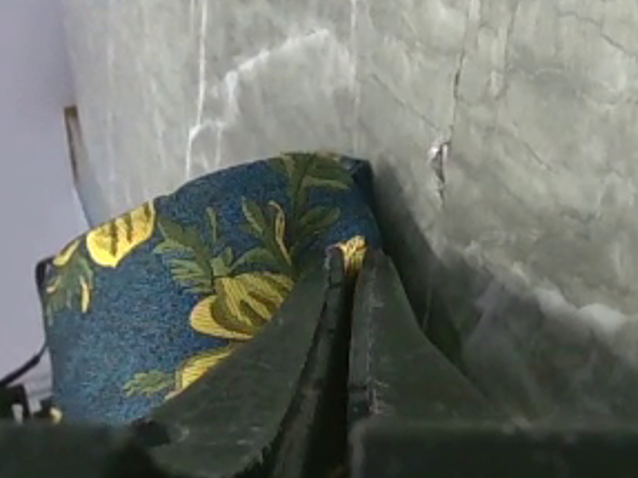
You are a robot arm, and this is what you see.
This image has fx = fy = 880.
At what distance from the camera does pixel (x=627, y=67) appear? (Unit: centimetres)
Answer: 9.5 centimeters.
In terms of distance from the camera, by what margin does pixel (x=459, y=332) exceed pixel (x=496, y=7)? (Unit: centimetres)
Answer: 3.5 centimeters.
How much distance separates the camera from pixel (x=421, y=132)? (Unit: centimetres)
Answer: 14.6 centimeters.
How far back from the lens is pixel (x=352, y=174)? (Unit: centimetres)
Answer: 16.4 centimeters.
